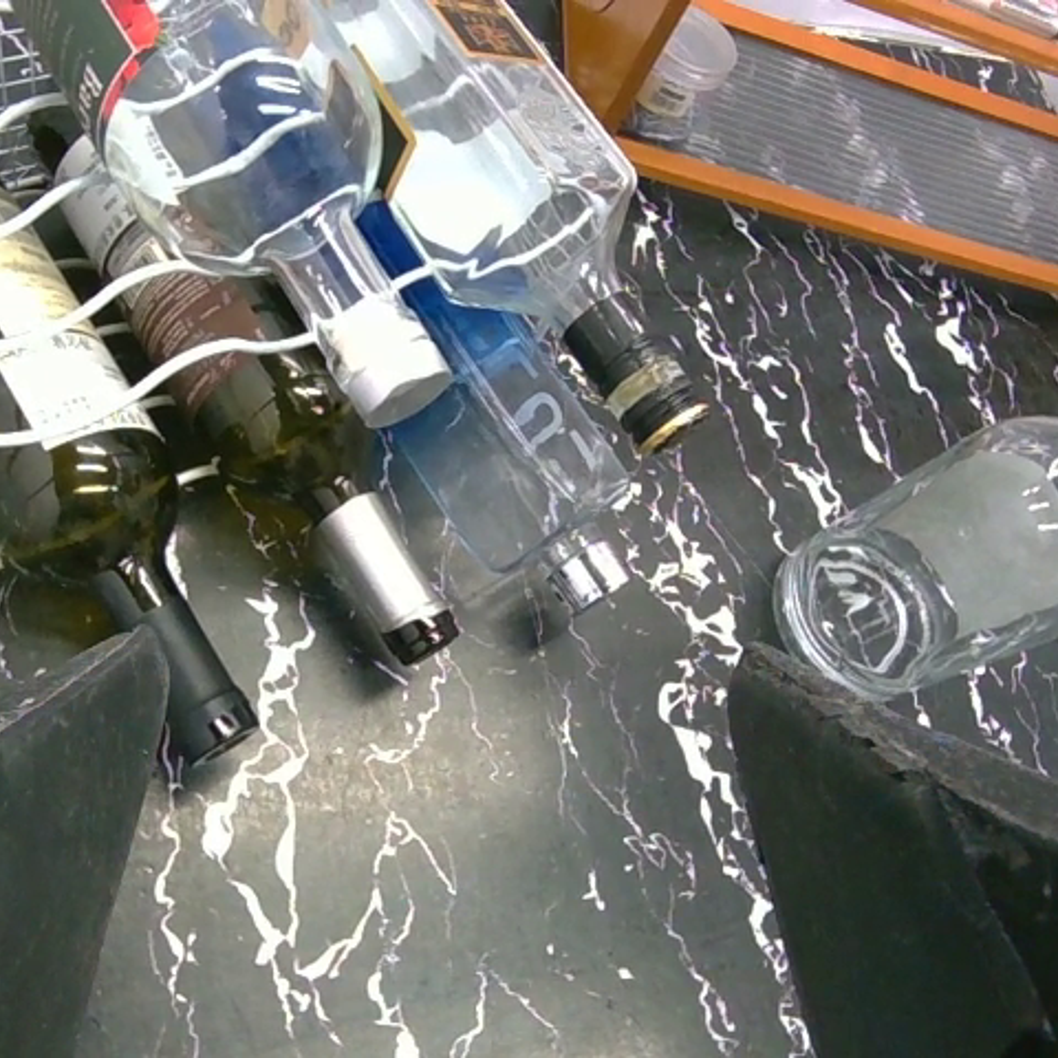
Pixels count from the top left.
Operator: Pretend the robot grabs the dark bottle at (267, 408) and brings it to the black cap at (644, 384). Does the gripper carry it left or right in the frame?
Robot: right
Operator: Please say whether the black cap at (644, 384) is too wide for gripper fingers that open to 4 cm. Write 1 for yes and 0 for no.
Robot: 0
